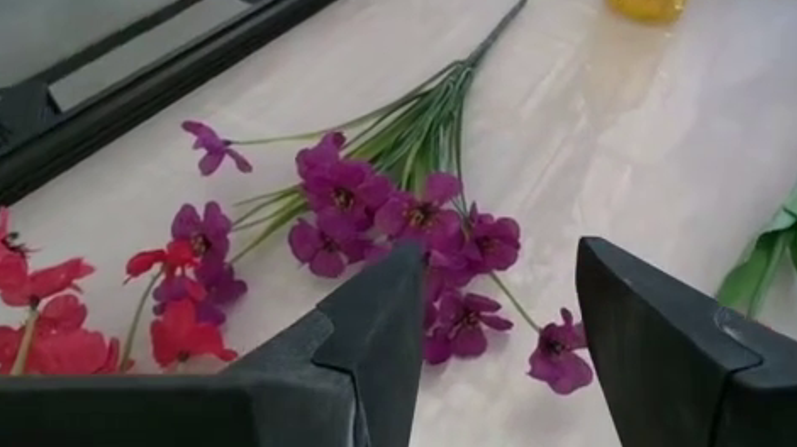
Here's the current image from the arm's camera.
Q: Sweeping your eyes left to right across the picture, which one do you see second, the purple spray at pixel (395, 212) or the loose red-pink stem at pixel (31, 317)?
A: The purple spray.
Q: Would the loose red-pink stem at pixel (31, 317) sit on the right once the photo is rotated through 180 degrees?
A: Yes.
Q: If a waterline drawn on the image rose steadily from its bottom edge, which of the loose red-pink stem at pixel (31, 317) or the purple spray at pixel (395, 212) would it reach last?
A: The purple spray.
